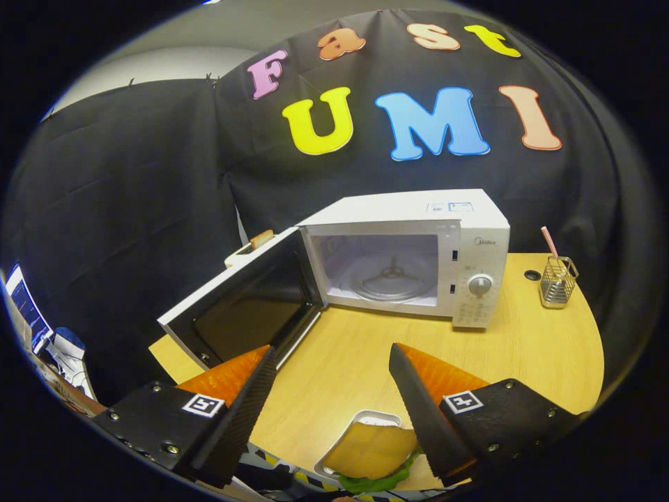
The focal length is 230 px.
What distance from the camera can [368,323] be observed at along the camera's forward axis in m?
0.47

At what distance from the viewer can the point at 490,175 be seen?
0.57m

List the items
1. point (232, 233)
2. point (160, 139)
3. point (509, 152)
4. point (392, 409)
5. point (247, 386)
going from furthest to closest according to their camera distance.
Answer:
point (232, 233)
point (160, 139)
point (509, 152)
point (392, 409)
point (247, 386)

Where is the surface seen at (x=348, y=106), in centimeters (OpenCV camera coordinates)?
(5.4, -62.3, 69.0)

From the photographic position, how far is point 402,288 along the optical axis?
1.606 ft

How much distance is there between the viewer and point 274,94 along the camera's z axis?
78.5cm

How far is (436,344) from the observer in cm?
35.6

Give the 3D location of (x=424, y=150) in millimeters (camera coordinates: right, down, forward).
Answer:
(298, -386, 648)

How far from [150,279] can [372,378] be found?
0.99 metres

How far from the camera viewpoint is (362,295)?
0.51 meters

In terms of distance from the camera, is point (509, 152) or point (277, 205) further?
point (277, 205)

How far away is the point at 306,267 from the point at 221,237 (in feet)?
2.62

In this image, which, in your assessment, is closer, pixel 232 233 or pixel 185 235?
pixel 185 235

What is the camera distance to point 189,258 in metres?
0.93

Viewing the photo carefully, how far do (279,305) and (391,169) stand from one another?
0.64 m

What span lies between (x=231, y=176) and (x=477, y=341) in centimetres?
127.6

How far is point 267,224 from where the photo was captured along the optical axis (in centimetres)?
110.2

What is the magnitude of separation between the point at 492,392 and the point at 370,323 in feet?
1.37

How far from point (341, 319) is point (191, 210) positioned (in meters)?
0.92

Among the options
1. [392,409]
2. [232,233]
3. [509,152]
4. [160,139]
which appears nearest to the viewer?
[392,409]

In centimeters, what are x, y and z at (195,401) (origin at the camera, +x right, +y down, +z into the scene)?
(-5.6, 6.8, 5.8)

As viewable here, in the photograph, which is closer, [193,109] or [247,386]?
[247,386]

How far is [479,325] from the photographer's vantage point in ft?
1.15
